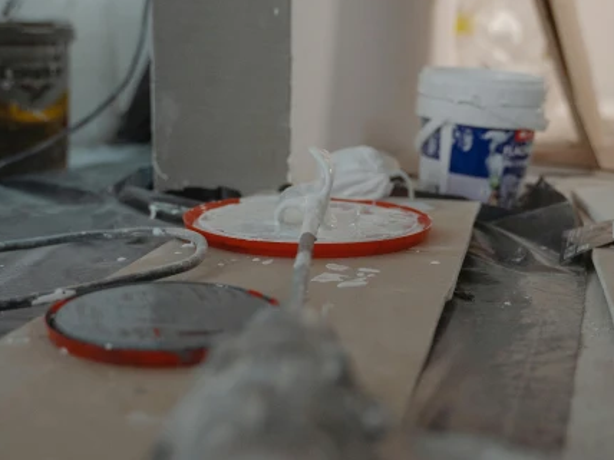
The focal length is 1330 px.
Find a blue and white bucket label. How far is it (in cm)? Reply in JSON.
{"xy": [476, 162], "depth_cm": 195.3}
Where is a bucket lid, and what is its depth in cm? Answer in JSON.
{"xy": [152, 321], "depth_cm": 128.2}
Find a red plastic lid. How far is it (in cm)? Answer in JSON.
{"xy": [319, 247], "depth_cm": 152.5}
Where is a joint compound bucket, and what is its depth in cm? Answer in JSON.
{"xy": [478, 131], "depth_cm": 194.5}
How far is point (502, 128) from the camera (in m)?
1.940
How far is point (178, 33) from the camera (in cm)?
198.5
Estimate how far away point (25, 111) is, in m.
2.262
